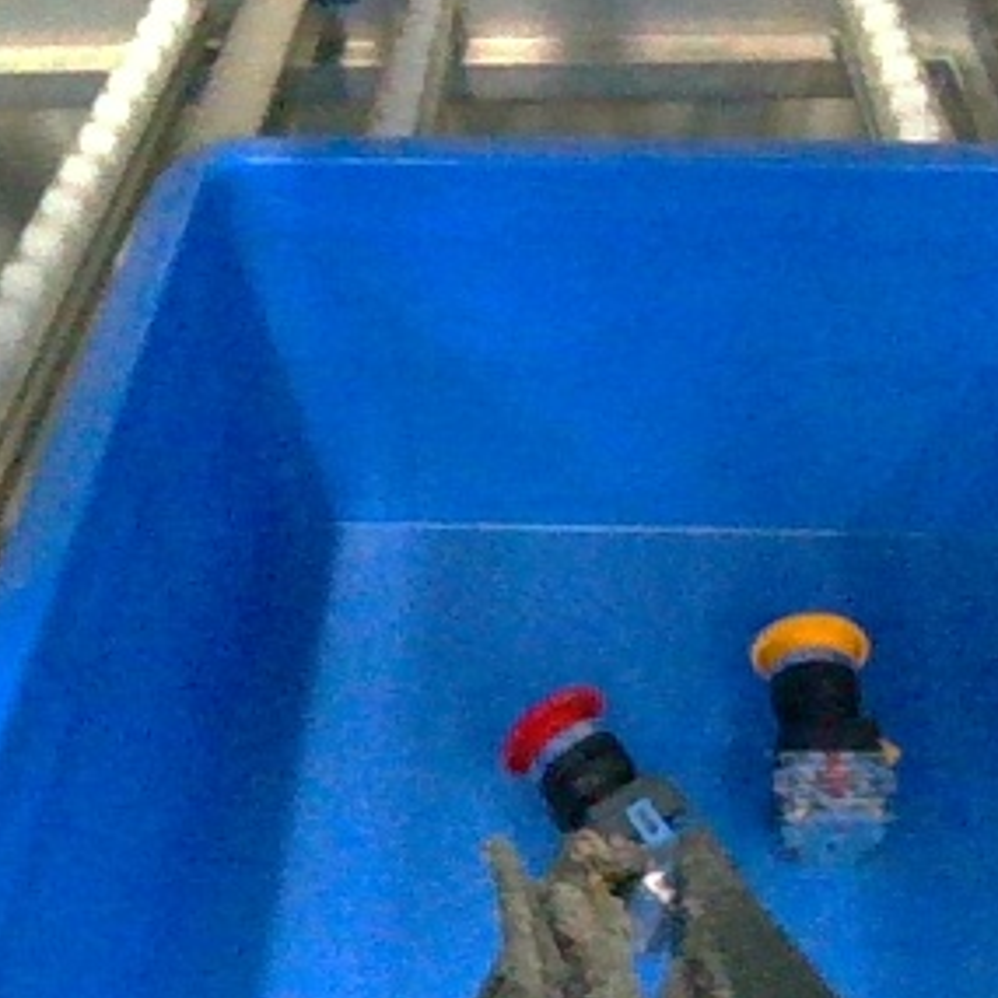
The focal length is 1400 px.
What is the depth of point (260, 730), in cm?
49.8
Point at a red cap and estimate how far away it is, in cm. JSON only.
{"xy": [569, 705], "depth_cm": 47.0}
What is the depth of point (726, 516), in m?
0.575
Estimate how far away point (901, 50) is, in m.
0.877
